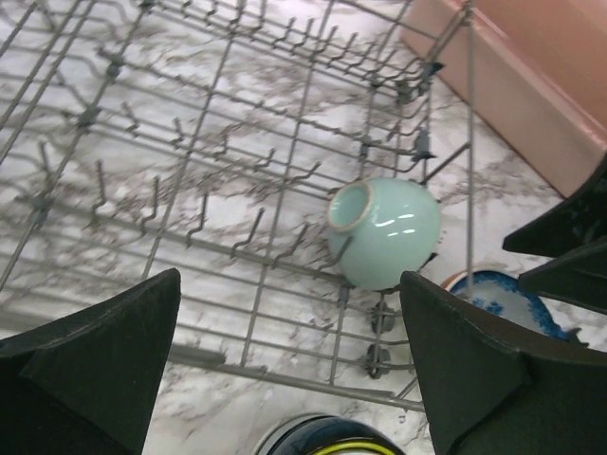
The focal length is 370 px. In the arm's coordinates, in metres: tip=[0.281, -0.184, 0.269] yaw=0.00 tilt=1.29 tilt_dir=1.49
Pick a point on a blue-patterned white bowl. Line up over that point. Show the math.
Blue-patterned white bowl: pixel (496, 291)
Spot straight below the gripper: (229, 347)
Offset right in the picture ≈ 0.270 m
Offset up in the picture ≈ 0.056 m
Picture right, in the arm's axes = (cos(yaw), sin(yaw)) = (cos(0.00), sin(0.00)) = (1.000, 0.000)
Picture up, in the arm's axes = (-sin(yaw), cos(yaw)) = (0.000, 1.000)
Move = offset right · picture right + offset up · picture up = 0.270 · (1.000, 0.000) + 0.056 · (0.000, 1.000) = (0.270, 0.056) m
Target = tip + move = (0.281, -0.184) + (0.270, 0.056) = (0.551, -0.128) m
Length of the move = √(0.270² + 0.056²) = 0.276 m
Lined up before the move (within 0.02 m)? 0.276 ≥ 0.02, so no
